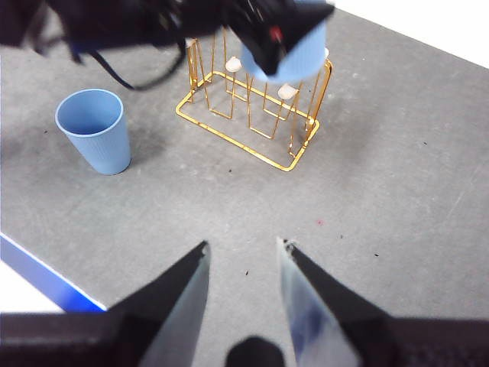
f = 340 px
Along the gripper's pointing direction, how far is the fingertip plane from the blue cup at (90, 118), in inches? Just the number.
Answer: 14.8
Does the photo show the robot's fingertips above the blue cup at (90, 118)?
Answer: no
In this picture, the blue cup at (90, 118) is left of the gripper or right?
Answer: left
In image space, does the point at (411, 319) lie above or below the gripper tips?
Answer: below
